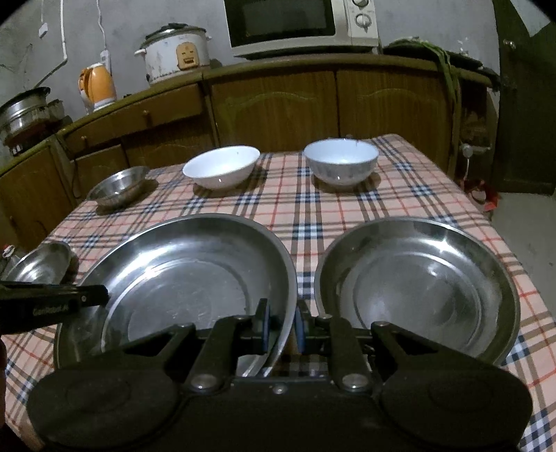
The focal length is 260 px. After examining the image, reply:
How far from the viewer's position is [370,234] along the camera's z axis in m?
0.287

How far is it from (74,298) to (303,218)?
306 mm

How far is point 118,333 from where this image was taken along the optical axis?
0.547 ft

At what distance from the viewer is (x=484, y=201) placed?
2.824ft

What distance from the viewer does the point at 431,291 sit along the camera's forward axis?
0.761 ft

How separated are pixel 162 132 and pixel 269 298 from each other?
0.824m

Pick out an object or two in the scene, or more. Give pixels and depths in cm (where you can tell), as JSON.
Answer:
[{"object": "wide white bowl", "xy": [222, 167]}, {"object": "microwave", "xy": [298, 24], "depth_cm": 57.1}, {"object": "large steel plate", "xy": [187, 271], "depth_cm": 20.6}, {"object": "smaller steel plate", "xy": [41, 267]}, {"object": "steel bowl", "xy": [116, 185], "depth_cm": 54.2}, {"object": "deeper white bowl", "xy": [342, 160]}]

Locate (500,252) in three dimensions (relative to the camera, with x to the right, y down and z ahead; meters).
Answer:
(0.285, 0.012, 0.243)

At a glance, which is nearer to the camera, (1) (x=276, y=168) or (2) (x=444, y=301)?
(2) (x=444, y=301)

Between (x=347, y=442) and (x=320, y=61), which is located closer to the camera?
(x=347, y=442)

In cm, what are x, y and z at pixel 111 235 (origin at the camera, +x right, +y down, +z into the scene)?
(-31.4, -1.5, 41.1)

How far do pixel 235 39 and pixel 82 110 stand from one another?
1269 mm

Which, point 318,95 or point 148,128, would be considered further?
point 148,128

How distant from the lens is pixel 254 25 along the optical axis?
585 mm

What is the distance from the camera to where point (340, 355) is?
6.7 cm

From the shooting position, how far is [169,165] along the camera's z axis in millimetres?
836

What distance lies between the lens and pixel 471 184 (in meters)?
0.865

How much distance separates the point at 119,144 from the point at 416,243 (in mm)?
996
